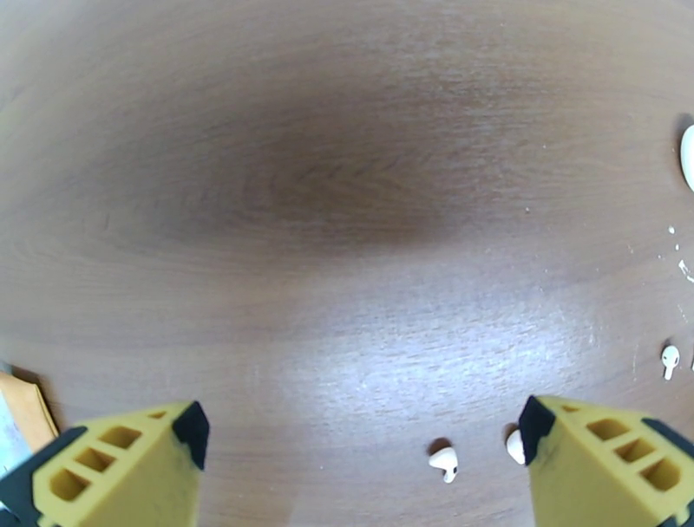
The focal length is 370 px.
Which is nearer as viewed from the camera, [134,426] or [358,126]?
[134,426]

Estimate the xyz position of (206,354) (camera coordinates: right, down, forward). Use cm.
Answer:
(-8.4, 6.1, 18.6)

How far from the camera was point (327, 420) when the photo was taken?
18.9 centimetres

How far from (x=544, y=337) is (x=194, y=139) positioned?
0.217 m

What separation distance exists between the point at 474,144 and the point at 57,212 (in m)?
0.263

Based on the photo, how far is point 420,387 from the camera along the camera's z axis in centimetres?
18.4

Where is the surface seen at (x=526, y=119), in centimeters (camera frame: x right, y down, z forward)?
(8.7, -6.6, 16.4)

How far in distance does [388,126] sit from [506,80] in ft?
0.225

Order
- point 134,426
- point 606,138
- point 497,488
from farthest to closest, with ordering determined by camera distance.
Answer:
point 497,488 > point 606,138 > point 134,426

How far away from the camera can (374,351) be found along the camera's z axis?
7.18 inches

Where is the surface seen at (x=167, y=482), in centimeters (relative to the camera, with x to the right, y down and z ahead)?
(-4.4, 5.5, 6.1)

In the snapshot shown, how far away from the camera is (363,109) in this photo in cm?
16.7

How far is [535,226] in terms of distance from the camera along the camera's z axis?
0.171 meters

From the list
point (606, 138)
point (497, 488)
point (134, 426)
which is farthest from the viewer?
point (497, 488)

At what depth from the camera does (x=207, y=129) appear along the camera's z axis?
0.171 metres

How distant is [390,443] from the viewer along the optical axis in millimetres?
189

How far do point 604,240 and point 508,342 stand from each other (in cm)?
8.1

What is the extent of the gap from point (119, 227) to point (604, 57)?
0.308 meters

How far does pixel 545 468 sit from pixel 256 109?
0.614 ft

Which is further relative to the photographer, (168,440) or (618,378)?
(618,378)

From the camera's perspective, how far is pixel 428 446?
189 mm

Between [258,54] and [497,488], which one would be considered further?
[497,488]

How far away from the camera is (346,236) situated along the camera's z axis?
0.575 ft
